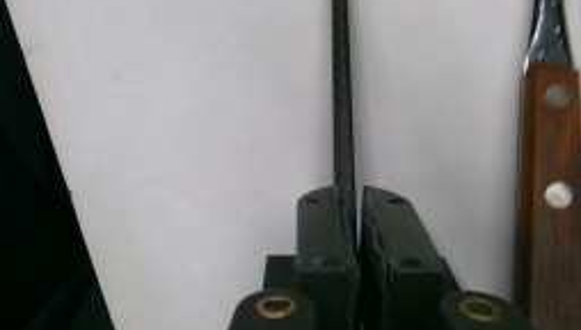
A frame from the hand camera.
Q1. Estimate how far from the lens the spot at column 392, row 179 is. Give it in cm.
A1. The spot at column 392, row 179 sits 12.4 cm from the camera.

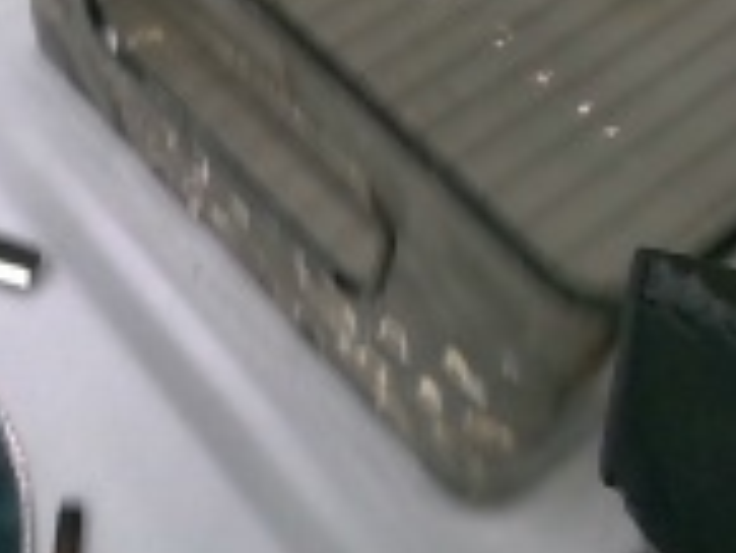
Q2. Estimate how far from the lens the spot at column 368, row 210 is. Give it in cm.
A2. The spot at column 368, row 210 sits 17.2 cm from the camera.

